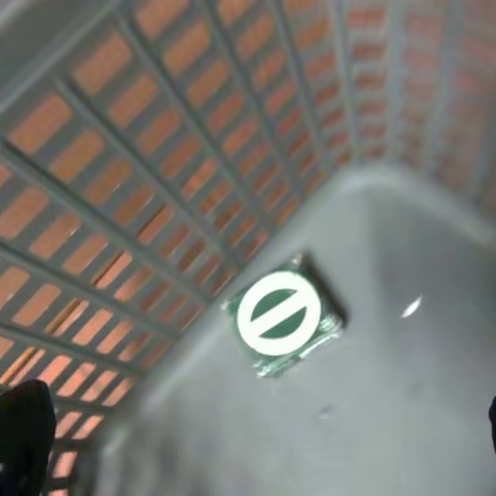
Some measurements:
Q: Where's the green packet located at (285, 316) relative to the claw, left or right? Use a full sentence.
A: With respect to the fingers, the green packet located at (285, 316) is located on the right.
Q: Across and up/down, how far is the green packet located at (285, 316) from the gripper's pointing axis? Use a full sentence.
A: Aligning the claw with the green packet located at (285, 316) in the tool frame takes 0.5 inches to the right and 4.2 inches down.
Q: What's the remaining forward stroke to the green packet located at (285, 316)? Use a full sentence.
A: Moving straight along its axis, the tool tip reaches the level of the green packet located at (285, 316) after 7.4 inches.
